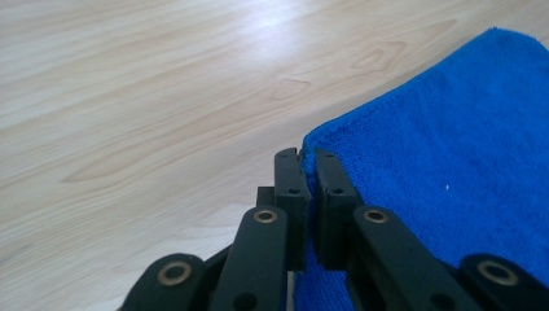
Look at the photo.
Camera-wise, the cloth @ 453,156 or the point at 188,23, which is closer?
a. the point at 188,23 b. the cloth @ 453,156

b. the cloth @ 453,156

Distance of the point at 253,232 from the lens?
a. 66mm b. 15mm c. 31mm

a. 66mm

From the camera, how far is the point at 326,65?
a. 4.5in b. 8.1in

b. 8.1in

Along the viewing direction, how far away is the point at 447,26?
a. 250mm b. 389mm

a. 250mm

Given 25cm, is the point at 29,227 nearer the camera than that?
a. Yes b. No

a. Yes

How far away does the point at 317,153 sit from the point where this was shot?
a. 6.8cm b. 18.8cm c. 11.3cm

c. 11.3cm

